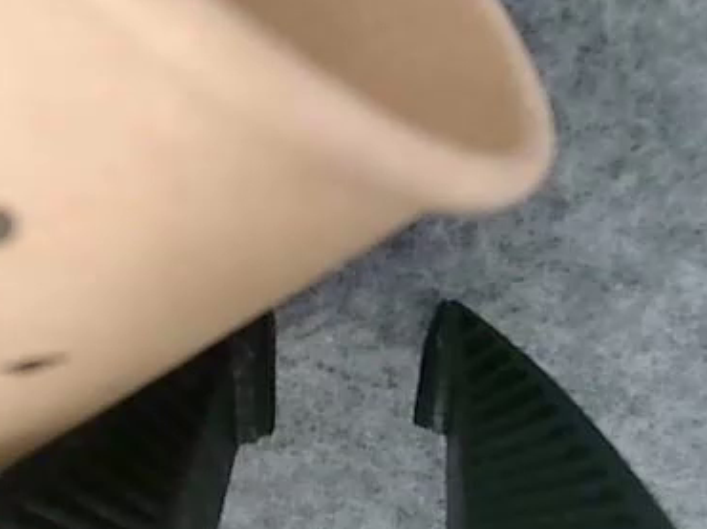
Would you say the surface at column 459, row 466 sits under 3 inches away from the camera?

No.

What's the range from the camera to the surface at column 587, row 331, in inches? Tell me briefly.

I'd estimate 5 inches.

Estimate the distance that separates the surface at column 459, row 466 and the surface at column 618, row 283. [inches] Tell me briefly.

It comes to 2 inches.

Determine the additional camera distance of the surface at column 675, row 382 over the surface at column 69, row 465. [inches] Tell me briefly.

Approximately 2 inches.

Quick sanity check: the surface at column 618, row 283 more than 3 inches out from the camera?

Yes.

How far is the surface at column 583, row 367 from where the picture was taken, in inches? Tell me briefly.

I'd say 5 inches.

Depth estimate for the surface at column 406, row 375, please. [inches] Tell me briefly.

It's roughly 5 inches from the lens.

